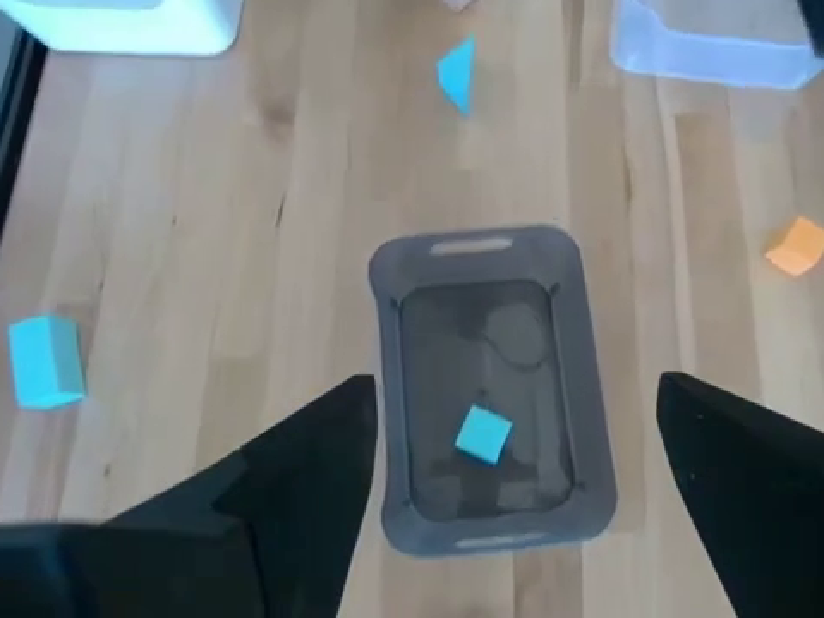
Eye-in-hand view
Operator: To put the orange block @ 797,249 on the opposite side of the small teal block @ 48,378 in the camera's view, should it be moved left or right? Format: JSON
Robot: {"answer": "left"}
Operator: Does nudging the small teal block @ 48,378 toward the right edge of the picture mean closing in on the orange block @ 797,249 sideways? Format: JSON
Robot: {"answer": "yes"}
